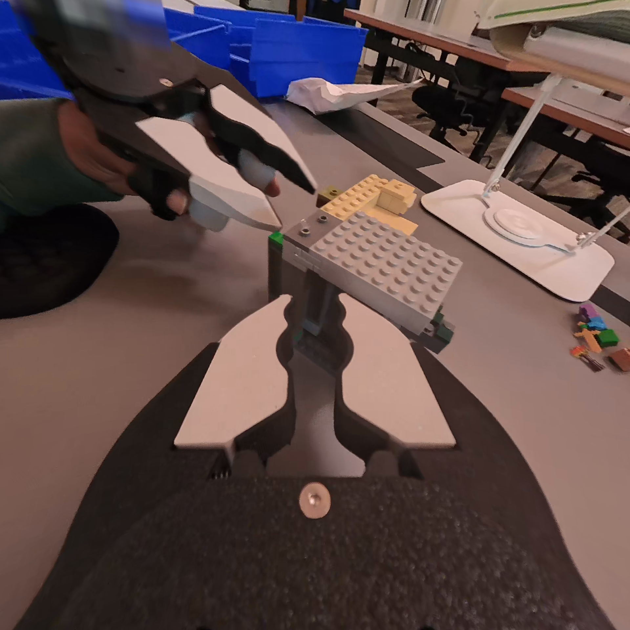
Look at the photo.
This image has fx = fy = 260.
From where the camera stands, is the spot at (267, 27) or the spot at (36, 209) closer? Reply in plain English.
It's the spot at (36, 209).
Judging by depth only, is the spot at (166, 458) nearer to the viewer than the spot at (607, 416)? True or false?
True
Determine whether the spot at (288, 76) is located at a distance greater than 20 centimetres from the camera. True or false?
True
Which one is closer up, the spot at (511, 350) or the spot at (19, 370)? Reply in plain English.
The spot at (19, 370) is in front.
